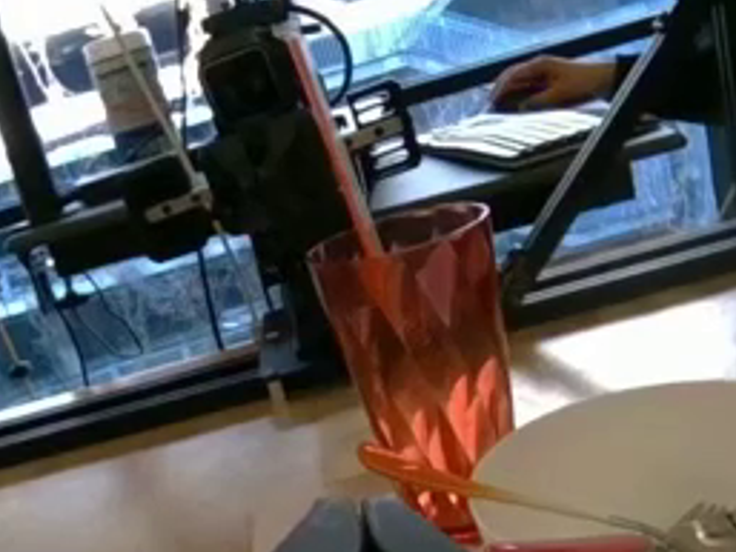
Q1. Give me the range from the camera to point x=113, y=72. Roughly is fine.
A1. Around 1.46 metres.

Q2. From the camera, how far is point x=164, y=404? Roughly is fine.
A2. I'd say 0.77 metres.

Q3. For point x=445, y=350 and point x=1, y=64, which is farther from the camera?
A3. Point x=1, y=64 sits farther back.

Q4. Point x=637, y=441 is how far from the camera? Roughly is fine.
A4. 0.42 metres, roughly.

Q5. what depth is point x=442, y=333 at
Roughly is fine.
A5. About 0.44 metres from the camera.

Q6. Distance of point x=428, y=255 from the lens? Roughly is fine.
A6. 0.44 metres.

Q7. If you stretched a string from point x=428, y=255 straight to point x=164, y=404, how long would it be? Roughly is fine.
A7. Roughly 0.40 metres in a straight line.

